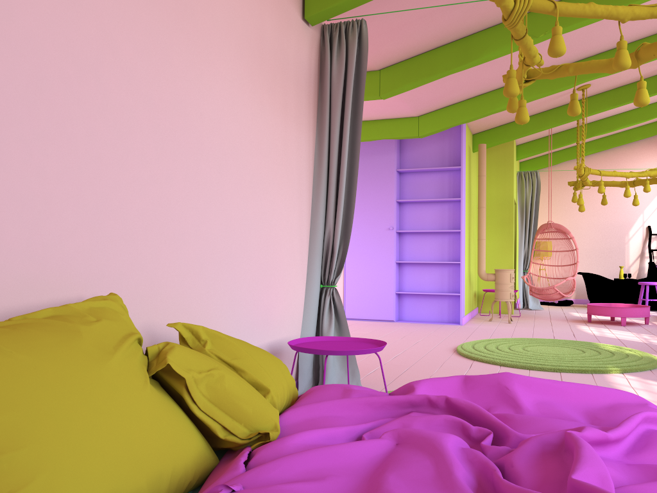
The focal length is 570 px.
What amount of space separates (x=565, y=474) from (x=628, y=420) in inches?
18.3

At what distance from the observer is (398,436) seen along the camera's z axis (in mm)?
1725

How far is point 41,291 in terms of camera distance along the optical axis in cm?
194

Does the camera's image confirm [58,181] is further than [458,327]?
No

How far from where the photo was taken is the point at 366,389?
248 cm

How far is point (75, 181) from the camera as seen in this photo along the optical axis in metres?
2.08

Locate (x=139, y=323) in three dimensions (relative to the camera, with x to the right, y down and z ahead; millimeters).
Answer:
(-803, 298, 2417)

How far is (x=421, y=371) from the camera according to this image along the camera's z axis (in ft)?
16.0

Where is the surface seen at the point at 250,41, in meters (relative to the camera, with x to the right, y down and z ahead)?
(-0.46, -1.24, 3.33)

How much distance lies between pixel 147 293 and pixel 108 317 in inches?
25.8

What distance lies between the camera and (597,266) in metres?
12.7

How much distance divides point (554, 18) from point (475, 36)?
28.3 inches

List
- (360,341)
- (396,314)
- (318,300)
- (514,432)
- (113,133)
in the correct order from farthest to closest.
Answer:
1. (396,314)
2. (318,300)
3. (360,341)
4. (113,133)
5. (514,432)

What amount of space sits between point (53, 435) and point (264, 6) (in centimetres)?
293

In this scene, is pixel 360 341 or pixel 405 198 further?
pixel 405 198

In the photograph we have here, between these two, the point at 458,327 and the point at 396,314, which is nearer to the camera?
the point at 458,327

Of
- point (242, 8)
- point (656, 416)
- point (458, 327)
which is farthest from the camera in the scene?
point (458, 327)

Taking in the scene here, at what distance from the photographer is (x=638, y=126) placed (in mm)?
12286

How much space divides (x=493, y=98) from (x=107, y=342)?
6.88 meters

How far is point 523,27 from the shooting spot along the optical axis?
354 centimetres

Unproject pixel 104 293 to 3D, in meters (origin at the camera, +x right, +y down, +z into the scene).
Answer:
(-0.87, 0.16, 2.22)

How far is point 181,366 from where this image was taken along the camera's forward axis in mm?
1788

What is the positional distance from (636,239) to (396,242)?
6.74 meters
